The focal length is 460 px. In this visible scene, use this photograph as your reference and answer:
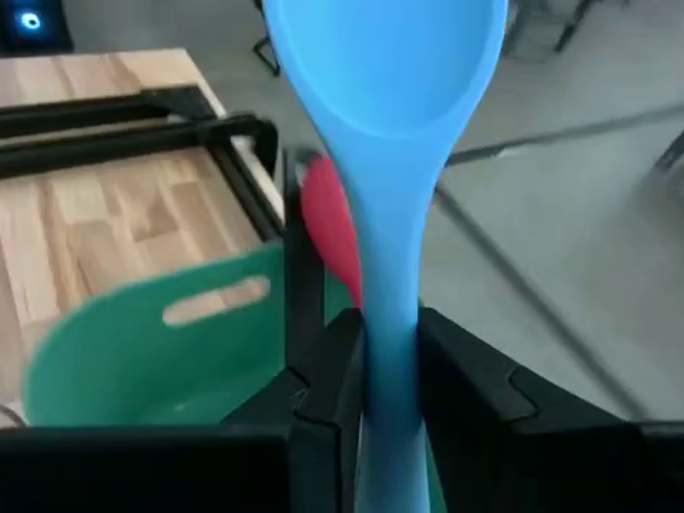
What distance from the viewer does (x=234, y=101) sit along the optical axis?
1.95 meters

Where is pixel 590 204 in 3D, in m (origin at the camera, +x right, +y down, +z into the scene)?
(1.158, -0.242, 2.111)

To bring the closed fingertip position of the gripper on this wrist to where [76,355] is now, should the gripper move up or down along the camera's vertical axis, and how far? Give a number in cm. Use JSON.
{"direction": "down", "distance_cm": 2.8}

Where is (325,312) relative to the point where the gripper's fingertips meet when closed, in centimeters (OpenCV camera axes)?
(-2.2, 1.0, 12.9)

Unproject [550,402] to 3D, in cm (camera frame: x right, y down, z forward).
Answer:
(2.8, 2.0, 6.1)

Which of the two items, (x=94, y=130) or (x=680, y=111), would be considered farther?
(x=680, y=111)

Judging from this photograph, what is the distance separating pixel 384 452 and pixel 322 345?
0.095 ft

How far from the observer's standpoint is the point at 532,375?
7.0 cm

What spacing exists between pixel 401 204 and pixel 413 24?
0.04m

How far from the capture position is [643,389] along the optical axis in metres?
1.50

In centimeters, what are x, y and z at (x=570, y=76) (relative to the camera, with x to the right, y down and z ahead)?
(150.6, -118.6, 298.6)

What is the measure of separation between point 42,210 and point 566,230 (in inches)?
77.80

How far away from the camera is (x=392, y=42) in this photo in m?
0.09

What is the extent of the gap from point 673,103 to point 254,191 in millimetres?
3675

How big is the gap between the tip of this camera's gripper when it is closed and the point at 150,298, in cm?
17.2

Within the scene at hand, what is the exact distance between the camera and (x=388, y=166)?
90 millimetres

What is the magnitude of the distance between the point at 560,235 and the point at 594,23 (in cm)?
284.7

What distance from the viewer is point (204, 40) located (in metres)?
2.21

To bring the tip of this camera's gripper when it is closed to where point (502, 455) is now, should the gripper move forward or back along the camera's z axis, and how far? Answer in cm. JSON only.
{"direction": "back", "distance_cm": 5.2}

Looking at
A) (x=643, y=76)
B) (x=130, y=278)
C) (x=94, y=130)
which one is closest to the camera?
(x=130, y=278)

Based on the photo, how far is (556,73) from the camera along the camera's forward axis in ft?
9.74

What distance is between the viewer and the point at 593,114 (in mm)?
2709

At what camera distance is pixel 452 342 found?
0.08 meters

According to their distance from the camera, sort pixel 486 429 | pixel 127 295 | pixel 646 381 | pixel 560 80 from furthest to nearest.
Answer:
1. pixel 560 80
2. pixel 646 381
3. pixel 127 295
4. pixel 486 429

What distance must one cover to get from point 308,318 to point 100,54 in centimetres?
47.7

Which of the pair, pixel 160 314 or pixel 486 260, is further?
pixel 486 260
